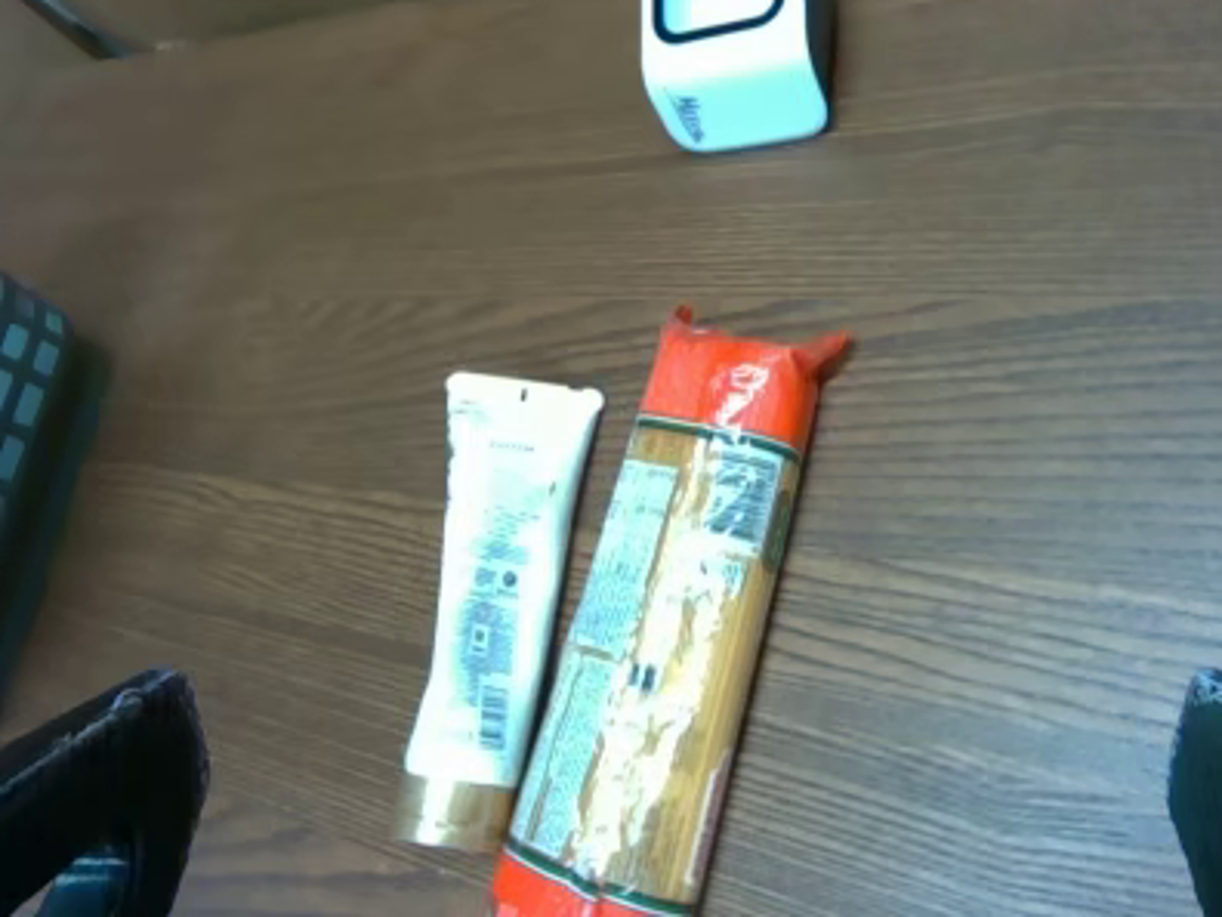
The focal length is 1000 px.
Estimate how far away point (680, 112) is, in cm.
52.4
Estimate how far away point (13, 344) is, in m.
0.629
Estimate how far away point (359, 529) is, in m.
0.541
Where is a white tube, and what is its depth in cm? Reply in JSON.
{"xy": [523, 421], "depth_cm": 46.9}
